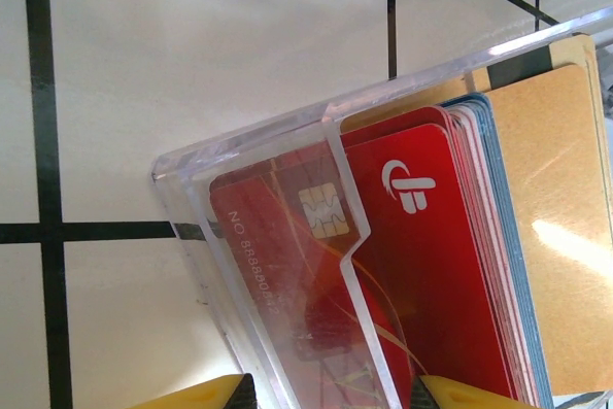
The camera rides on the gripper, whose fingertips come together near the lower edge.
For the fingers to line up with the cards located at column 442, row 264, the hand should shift 2 cm to the right.
